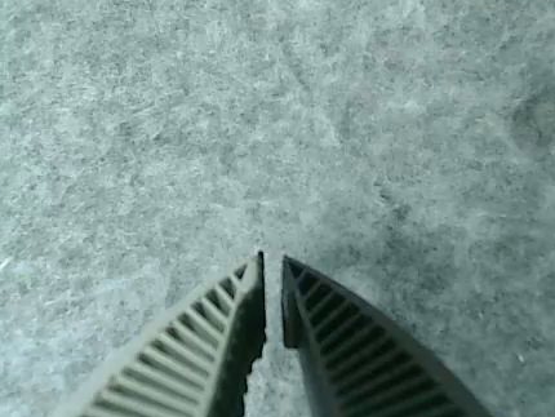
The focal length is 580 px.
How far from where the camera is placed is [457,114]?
0.471ft

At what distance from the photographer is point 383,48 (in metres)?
0.150

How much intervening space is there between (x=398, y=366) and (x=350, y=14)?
3.82 inches

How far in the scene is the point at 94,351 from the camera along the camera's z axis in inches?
5.87

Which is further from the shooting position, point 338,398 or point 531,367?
point 531,367

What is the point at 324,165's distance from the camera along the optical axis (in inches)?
5.80

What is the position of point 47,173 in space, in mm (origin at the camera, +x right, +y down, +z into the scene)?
(-61, -9, 161)

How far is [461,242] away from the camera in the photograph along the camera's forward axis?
13.8cm

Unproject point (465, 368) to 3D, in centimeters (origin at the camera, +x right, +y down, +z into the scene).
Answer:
(4.4, 3.7, 13.2)

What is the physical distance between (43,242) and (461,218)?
10.7cm

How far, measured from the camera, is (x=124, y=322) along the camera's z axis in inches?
5.87

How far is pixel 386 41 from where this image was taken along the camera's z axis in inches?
5.93

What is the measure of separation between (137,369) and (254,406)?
4.9 centimetres

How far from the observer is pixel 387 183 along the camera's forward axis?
14.4 centimetres

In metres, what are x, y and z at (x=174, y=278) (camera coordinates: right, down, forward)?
(-0.026, 0.017, 0.149)

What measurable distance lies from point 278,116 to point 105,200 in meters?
0.050

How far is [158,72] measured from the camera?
0.161 metres

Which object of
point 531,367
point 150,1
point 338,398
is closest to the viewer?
point 338,398

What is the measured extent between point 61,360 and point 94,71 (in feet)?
0.251

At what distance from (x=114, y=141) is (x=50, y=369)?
0.060 meters

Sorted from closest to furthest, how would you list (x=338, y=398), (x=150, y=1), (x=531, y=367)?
(x=338, y=398)
(x=531, y=367)
(x=150, y=1)

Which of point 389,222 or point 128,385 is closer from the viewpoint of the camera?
point 128,385
